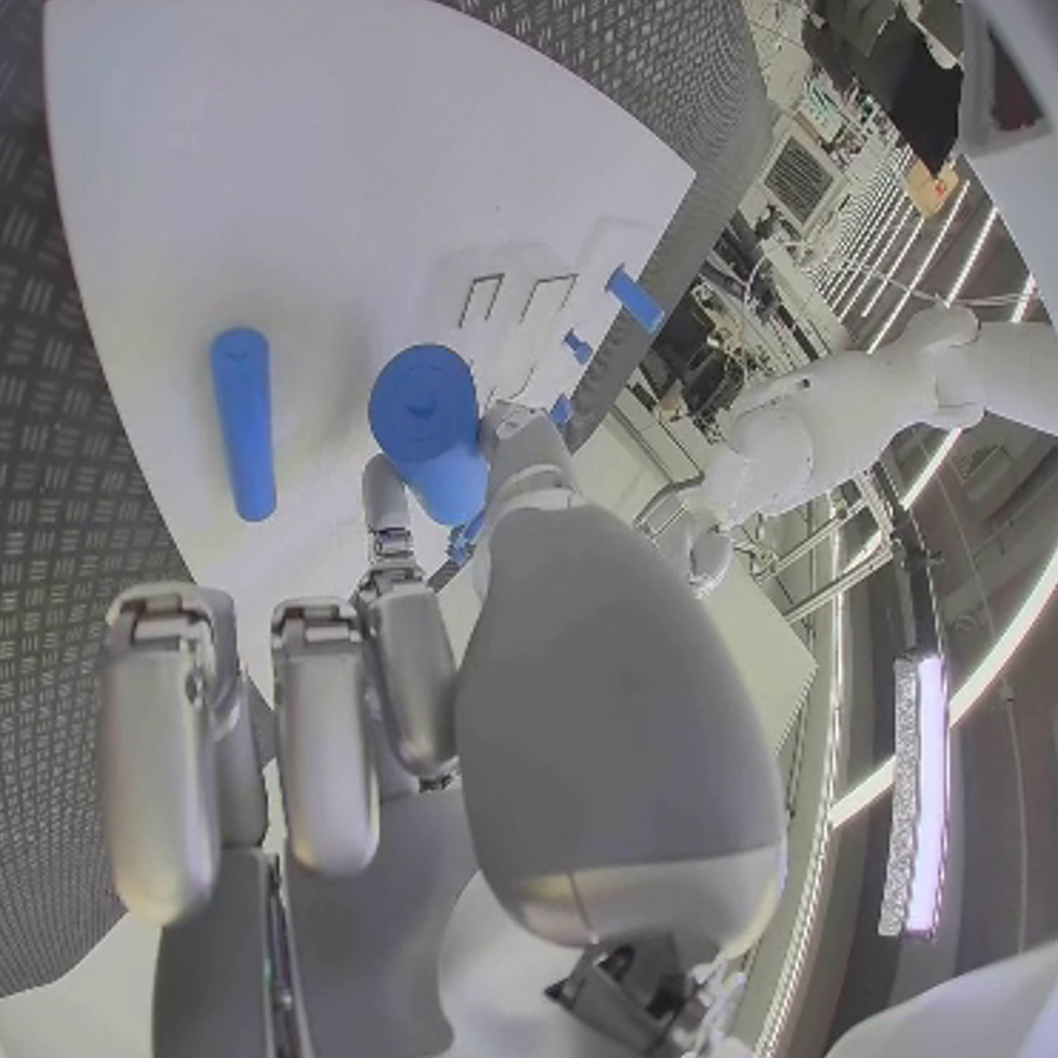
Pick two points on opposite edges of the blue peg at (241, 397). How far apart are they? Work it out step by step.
Physical size ≈ 4.7 cm
Endpoints: (239, 328), (247, 519)
Apparent size = √((247 − 239)² + (519 − 328)²) = 191 px
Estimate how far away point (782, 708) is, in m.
1.021
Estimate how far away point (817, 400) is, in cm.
28.8
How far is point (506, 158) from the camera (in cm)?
10.6
